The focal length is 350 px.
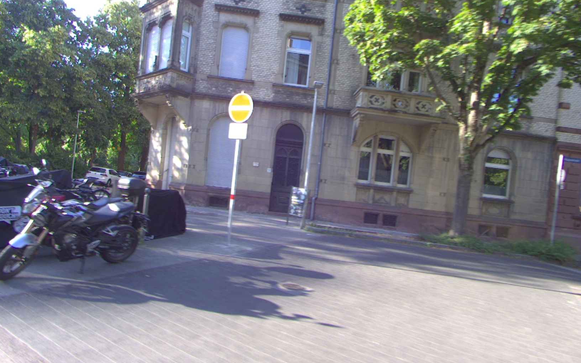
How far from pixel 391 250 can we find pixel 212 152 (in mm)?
8738

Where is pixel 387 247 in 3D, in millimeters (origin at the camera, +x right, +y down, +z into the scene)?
(2671, 1755, 9597)

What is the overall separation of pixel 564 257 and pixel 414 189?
558 centimetres

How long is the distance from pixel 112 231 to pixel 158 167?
11703 mm

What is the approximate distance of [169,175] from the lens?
16243mm

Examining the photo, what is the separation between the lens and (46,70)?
27.2 meters

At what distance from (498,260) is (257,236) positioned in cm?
689

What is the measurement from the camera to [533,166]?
15.5 meters

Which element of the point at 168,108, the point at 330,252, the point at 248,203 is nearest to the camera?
the point at 330,252

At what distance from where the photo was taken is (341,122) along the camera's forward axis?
48.8 ft

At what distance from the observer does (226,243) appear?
7.75 metres

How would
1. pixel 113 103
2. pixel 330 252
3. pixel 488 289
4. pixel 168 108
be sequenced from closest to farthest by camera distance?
1. pixel 488 289
2. pixel 330 252
3. pixel 168 108
4. pixel 113 103

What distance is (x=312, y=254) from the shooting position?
7.59 m

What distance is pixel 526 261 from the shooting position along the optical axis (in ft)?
34.9

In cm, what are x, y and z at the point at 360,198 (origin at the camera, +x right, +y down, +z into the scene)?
(300, 72, 1499)

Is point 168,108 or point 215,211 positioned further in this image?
point 168,108

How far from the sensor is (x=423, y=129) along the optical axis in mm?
14839

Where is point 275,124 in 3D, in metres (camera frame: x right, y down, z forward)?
(-0.63, -2.28, 14.79)

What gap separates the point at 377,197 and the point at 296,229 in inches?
202

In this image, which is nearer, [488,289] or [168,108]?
[488,289]

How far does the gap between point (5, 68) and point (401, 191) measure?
3067 cm

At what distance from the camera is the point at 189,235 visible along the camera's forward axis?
8.29 metres
